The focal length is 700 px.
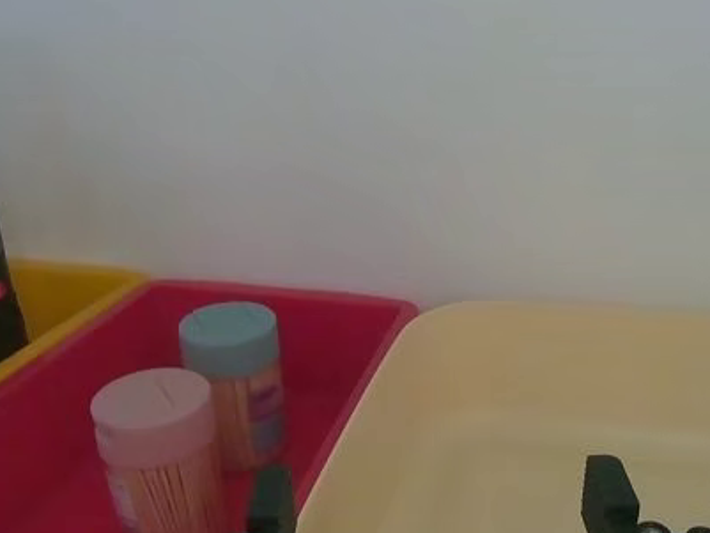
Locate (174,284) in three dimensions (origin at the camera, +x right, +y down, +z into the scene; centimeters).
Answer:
(-11.2, 1.2, 44.6)

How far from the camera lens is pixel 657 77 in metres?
0.330

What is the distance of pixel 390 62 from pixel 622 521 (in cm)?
28.3

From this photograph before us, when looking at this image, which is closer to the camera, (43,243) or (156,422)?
(156,422)

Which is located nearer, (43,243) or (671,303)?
(671,303)

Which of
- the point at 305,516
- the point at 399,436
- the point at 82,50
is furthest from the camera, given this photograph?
the point at 82,50

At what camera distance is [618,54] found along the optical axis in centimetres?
33.3

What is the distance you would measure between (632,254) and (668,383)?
0.073m

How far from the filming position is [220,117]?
0.423 meters

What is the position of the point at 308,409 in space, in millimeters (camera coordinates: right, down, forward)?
(-27, 86, 416)

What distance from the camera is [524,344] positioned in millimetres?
381

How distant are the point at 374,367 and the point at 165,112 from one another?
0.689 feet

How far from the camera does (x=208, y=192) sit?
445 millimetres

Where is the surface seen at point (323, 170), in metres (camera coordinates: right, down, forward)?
(-0.018, -0.055, 0.413)

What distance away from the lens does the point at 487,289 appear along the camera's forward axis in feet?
1.328

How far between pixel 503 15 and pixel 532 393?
7.96 inches

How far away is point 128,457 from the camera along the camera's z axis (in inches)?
11.03

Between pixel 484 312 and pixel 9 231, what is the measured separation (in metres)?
0.334

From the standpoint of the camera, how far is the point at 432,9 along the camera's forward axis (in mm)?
357

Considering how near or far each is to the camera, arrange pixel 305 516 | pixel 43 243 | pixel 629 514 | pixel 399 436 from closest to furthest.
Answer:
pixel 629 514, pixel 305 516, pixel 399 436, pixel 43 243

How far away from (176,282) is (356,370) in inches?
5.00

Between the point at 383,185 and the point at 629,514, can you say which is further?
the point at 383,185

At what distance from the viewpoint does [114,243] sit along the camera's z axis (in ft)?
1.568
